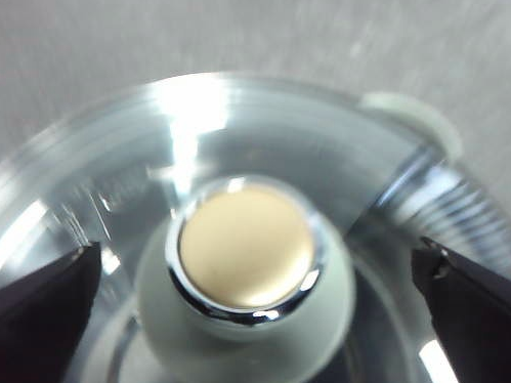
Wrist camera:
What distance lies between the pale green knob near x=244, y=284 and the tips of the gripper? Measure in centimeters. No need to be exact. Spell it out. one centimetre
